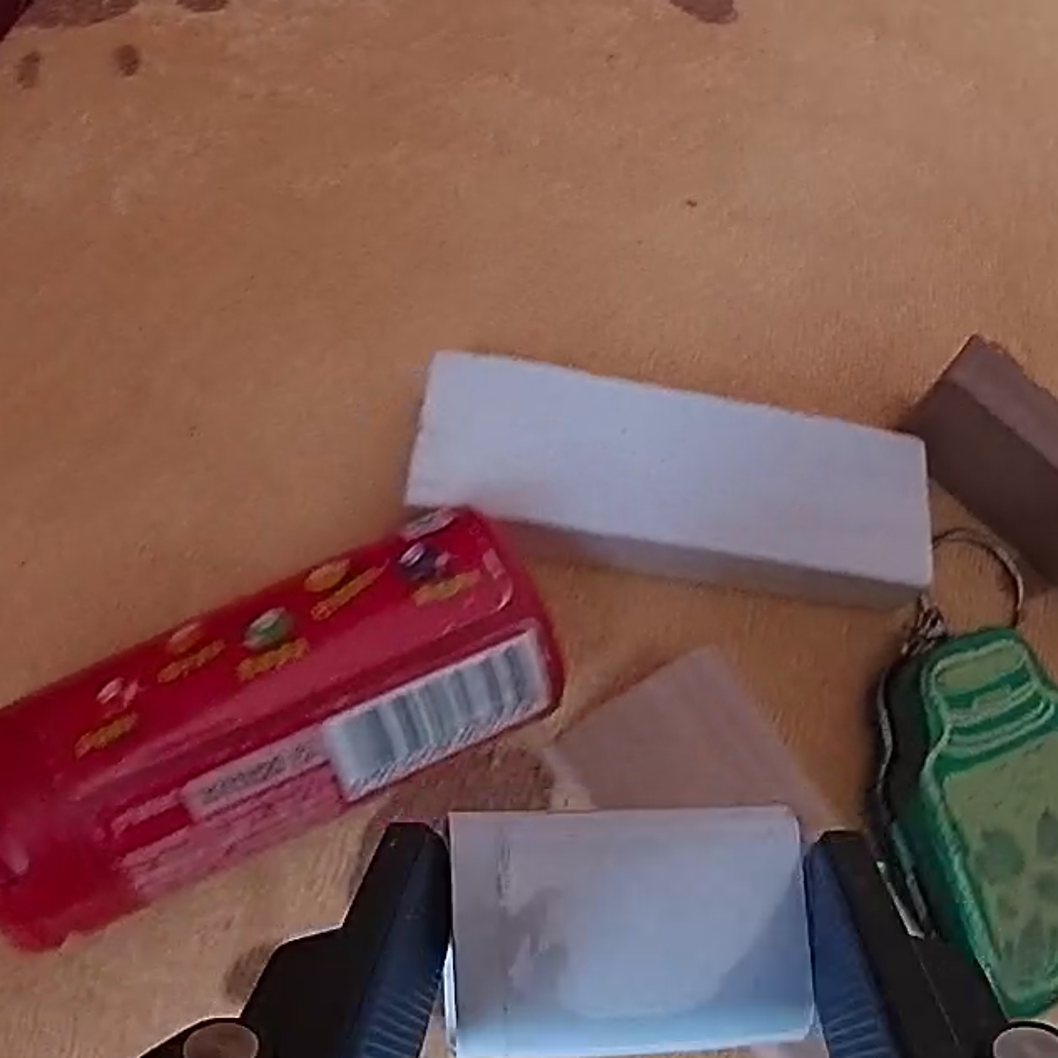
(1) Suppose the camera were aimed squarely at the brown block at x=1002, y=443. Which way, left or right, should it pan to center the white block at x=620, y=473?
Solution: Left.
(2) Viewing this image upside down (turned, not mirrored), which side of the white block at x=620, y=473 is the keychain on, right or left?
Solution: Left.
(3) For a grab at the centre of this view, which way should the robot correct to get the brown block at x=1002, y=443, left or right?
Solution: Right.
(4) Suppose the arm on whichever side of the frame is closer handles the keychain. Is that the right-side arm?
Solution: Yes.
